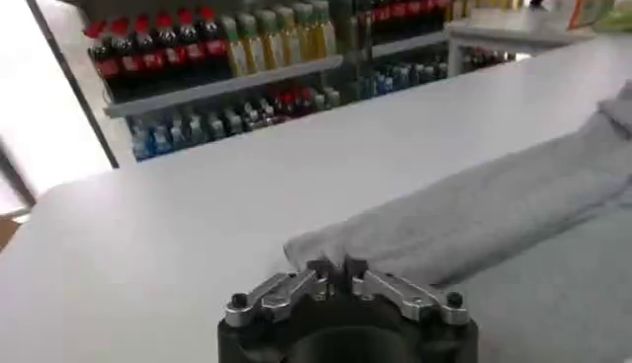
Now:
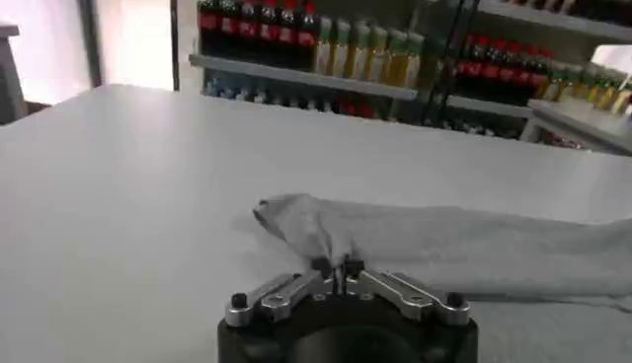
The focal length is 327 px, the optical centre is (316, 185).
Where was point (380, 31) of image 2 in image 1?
[284, 10]
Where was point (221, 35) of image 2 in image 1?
[128, 76]
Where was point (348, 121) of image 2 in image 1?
[307, 124]
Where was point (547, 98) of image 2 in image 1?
[457, 15]
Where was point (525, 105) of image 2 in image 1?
[441, 29]
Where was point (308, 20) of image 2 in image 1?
[211, 27]
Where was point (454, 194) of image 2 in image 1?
[441, 160]
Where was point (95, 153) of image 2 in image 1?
[94, 279]
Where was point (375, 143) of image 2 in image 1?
[345, 137]
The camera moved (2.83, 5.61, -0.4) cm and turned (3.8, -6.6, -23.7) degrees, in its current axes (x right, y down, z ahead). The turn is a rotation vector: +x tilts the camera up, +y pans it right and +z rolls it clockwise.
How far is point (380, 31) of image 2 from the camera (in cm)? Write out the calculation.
In image 1: (284, 10)
Lens distortion: small
Without the rotation = (284, 10) rotated by (-3.8, 6.6, 23.7) degrees = (388, 45)
Parallax in y = 45 - 31 = 14 px
Pixels from centre = 45 - 185 = -140 px
Depth = (focal length * move down - pixels from centre * move ahead) / parallax = (327 * 5.61 - (-140) * (-0.4)) / 14 = (1834.47 - 56) / 14 = 1778.47 / 14 = 127.0 cm
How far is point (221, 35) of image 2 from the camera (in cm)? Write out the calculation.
In image 1: (128, 76)
Lens distortion: small
Without the rotation = (128, 76) rotated by (-3.8, 6.6, 23.7) degrees = (228, 50)
Parallax in y = 50 - 35 = 15 px
Pixels from centre = 50 - 185 = -135 px
Depth = (focal length * move down - pixels from centre * move ahead) / parallax = (327 * 5.61 - (-135) * (-0.4)) / 15 = (1834.47 - 54) / 15 = 1780.47 / 15 = 118.7 cm
